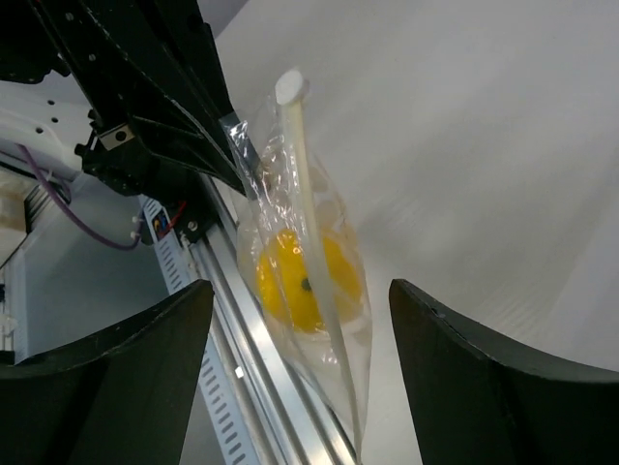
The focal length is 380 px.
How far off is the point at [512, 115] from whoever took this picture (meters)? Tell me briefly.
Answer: Along the camera's viewing axis, the point at [512, 115] is 0.334 meters out.
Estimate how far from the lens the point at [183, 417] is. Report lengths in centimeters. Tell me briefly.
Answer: The estimated depth of the point at [183, 417] from the camera is 11.6 centimeters.
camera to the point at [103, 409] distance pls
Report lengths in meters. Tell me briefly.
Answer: The depth of the point at [103, 409] is 0.070 meters.
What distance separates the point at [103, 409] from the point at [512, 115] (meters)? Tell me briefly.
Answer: The point at [103, 409] and the point at [512, 115] sit about 0.370 meters from each other.
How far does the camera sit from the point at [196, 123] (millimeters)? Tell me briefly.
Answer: Relative to the camera, the point at [196, 123] sits at a depth of 172 millimeters.
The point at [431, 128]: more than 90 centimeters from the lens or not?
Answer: no
